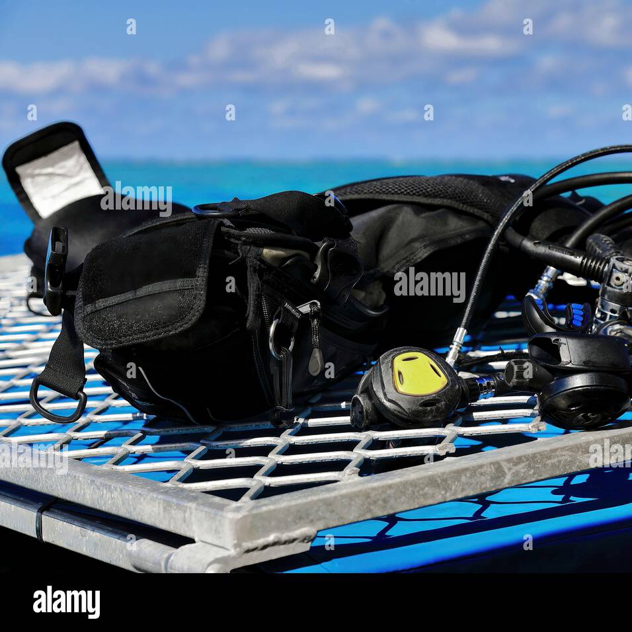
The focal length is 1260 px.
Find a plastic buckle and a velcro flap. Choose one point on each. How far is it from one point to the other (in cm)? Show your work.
Plastic buckle: at (55, 269), depth ~ 102.3 cm
Velcro flap: at (143, 285), depth ~ 99.4 cm
Gap across the image ~ 8.0 cm
Depth gap = 102.3 - 99.4 = 2.9 cm
Total distance = sqrt(gap across the image**2 + depth gap**2) = sqrt(8.0**2 + 2.9**2) = 8.5 cm
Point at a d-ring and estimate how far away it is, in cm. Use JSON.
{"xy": [51, 414], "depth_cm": 105.2}
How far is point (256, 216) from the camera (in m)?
1.07
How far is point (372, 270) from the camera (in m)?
1.20
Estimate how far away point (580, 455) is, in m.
0.99
